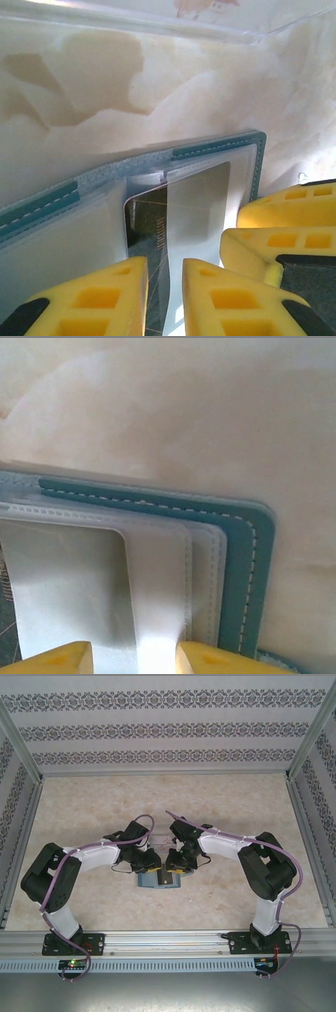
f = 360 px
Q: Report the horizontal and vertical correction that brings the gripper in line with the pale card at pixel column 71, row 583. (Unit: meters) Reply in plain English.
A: That's 0.018 m to the left and 0.015 m up.
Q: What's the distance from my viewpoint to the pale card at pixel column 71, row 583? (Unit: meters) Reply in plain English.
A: That's 0.097 m.
